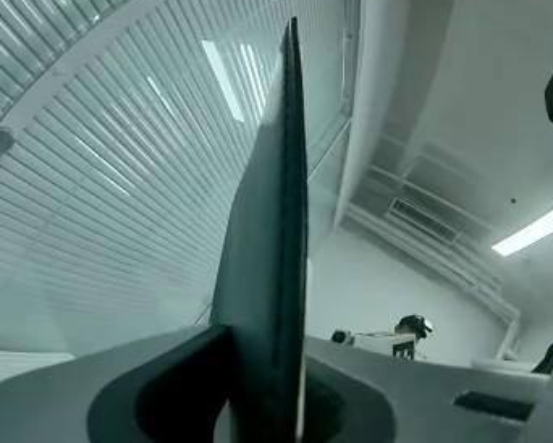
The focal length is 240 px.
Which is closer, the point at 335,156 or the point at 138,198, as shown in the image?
the point at 138,198

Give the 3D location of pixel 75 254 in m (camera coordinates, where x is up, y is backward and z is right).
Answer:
(-0.083, -0.445, -0.458)

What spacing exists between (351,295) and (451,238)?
1.545m

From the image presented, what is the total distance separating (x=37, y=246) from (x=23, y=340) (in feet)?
1.001

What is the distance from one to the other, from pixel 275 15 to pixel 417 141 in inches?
101.18

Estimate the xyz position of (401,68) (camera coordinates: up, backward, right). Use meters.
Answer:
(1.415, -2.011, 1.236)

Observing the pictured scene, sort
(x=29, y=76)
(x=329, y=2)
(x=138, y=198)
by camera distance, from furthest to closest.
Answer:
(x=329, y=2), (x=138, y=198), (x=29, y=76)

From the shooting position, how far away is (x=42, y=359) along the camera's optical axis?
1.324 feet

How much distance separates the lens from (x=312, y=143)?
1.310 meters

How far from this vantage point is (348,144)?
183.9 centimetres

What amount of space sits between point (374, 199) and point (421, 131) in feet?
4.019

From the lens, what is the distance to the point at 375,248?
3.659m

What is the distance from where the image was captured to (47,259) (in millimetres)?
385

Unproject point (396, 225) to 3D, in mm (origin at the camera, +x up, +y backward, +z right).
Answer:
(-64, -3290, 1662)

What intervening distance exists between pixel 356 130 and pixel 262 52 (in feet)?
4.450

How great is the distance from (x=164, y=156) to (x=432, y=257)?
12.216 ft

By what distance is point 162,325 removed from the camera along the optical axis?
994 millimetres

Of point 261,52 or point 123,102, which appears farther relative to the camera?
point 261,52

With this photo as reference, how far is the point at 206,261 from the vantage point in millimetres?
1002

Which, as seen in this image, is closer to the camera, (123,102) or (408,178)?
(123,102)

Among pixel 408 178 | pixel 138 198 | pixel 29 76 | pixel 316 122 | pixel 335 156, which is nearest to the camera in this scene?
pixel 29 76

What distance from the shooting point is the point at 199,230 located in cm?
83.9

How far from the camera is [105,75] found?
31.7 centimetres
